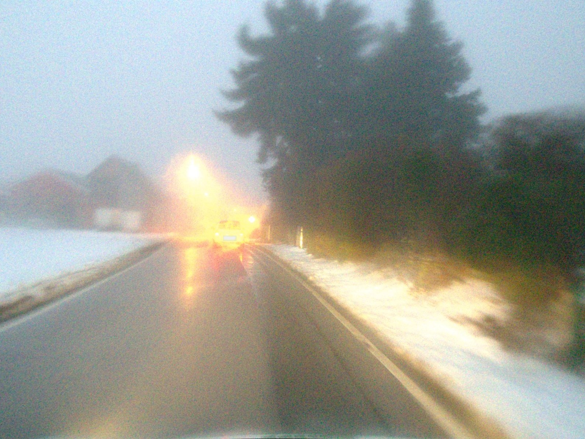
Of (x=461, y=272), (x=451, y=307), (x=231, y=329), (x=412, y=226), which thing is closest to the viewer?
(x=231, y=329)

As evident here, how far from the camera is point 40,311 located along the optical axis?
914cm

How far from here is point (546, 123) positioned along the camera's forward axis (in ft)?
31.0

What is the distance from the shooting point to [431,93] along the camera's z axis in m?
27.1

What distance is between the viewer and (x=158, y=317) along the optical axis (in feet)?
29.2

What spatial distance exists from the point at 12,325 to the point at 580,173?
29.0ft

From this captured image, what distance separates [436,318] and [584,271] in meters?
2.15

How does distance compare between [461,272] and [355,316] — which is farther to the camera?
[461,272]

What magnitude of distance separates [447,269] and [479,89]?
802 inches

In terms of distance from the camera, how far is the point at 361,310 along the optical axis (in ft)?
33.1

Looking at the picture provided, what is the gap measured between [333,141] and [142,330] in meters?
29.4

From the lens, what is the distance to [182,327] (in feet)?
26.9

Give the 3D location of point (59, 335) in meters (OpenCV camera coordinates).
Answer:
(-3.01, 1.42, 7.55)

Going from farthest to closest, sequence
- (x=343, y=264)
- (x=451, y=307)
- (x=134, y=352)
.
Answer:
(x=343, y=264)
(x=451, y=307)
(x=134, y=352)

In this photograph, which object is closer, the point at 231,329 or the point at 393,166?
the point at 231,329

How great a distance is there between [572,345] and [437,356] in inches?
72.8

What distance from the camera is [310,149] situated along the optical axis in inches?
1405

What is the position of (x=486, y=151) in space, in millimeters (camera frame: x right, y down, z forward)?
(3306, -1110, 10182)

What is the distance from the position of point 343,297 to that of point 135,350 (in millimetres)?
5774

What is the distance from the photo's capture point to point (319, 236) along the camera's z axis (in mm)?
20159

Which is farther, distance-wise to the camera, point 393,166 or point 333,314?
point 393,166

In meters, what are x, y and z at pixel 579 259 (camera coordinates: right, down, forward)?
(4.01, 0.53, 8.36)

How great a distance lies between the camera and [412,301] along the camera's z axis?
427 inches
